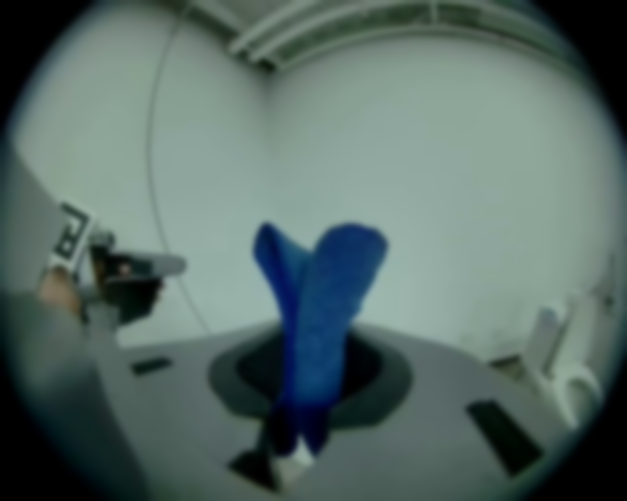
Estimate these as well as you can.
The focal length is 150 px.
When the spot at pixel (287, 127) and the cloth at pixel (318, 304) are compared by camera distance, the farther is the spot at pixel (287, 127).
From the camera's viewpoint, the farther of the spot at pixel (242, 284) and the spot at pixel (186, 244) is the spot at pixel (242, 284).
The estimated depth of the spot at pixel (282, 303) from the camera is 0.088 meters.
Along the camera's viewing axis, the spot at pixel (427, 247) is 0.718 meters out.
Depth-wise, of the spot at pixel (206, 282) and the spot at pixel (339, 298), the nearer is the spot at pixel (339, 298).
